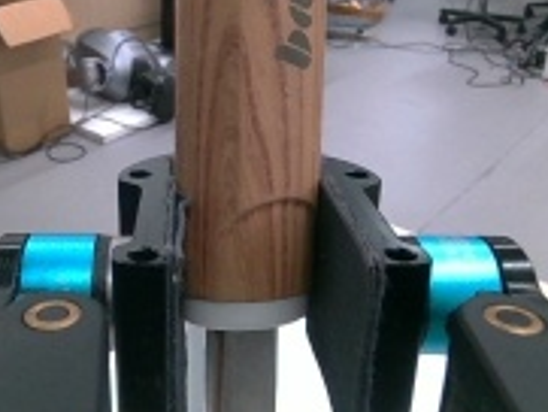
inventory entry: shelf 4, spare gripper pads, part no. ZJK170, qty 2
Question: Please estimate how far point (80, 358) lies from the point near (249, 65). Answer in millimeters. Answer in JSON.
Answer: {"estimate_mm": 45}

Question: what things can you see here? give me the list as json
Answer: ["wood-grain cylinder", "black gripper fingers", "cardboard box", "silver and black machine", "cables", "wheeled chair bases", "grey floor"]

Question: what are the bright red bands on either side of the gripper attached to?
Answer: they're bright blue, not red, and sit on the gripper's black joints

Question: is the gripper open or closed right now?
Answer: it's closed around a wood-grain cylinder.

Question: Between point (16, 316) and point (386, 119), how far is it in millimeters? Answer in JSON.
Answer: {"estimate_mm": 2765}

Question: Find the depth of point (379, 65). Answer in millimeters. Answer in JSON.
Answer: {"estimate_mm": 3379}

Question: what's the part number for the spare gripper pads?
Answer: ZJK170

